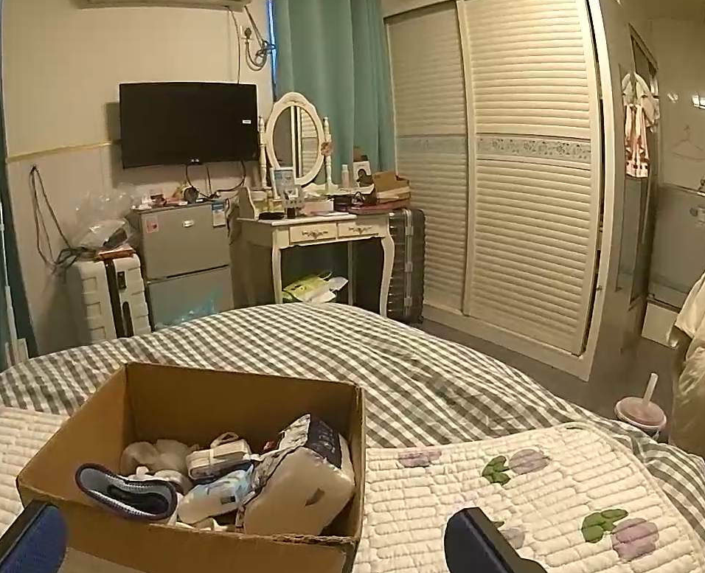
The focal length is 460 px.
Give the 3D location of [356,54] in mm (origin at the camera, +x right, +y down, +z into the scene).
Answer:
(93, -1462, 2610)

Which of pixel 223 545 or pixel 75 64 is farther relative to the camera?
pixel 75 64

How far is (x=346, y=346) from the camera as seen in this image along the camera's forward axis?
63.0 cm

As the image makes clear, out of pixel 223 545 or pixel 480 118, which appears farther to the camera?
pixel 480 118

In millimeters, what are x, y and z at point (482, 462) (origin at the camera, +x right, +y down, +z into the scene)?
(137, 168, 421)

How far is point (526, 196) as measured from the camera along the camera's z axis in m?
2.229

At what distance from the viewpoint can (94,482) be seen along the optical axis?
20.3cm

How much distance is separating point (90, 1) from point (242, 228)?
1445 mm

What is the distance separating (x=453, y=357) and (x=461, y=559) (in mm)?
541

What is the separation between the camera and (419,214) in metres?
2.622

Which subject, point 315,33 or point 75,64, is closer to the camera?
point 75,64

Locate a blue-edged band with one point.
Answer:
[126, 492]

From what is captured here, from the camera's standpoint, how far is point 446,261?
8.958 feet

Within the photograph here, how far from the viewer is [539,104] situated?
80.89 inches

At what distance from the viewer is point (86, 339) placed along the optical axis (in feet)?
5.432

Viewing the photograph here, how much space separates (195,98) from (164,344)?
1.794 m

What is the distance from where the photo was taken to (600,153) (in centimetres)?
186.9

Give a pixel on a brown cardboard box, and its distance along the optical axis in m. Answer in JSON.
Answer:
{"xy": [200, 547], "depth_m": 0.202}

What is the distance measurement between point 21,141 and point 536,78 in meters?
2.464
